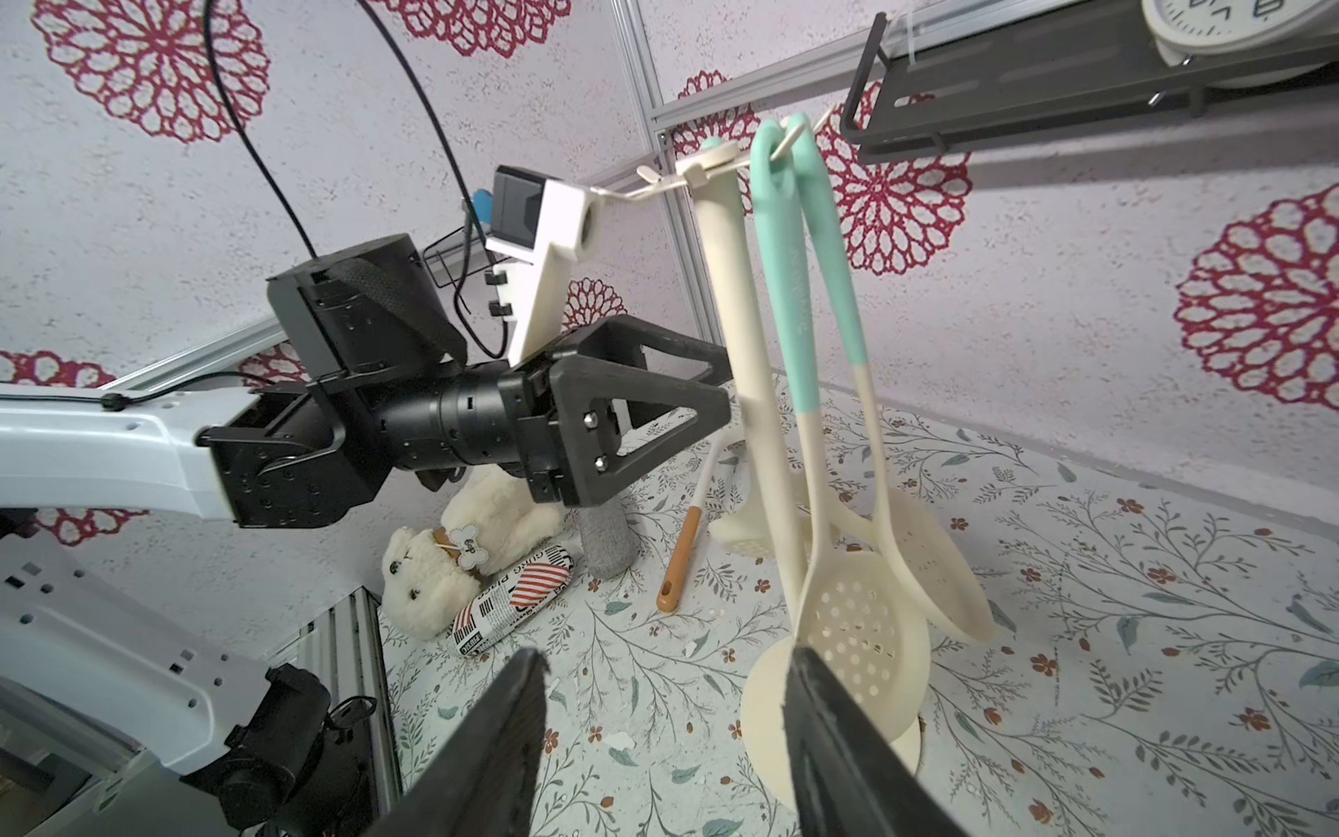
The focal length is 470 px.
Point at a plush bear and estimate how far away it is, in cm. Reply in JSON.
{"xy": [448, 559], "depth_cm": 59.7}
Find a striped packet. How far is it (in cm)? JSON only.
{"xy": [515, 593], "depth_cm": 56.2}
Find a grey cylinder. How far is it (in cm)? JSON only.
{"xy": [609, 536], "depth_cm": 59.3}
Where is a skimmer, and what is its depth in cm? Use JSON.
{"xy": [862, 637], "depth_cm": 27.7}
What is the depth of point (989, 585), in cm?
43.4
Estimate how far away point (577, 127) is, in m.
0.745
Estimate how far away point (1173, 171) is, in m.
0.386
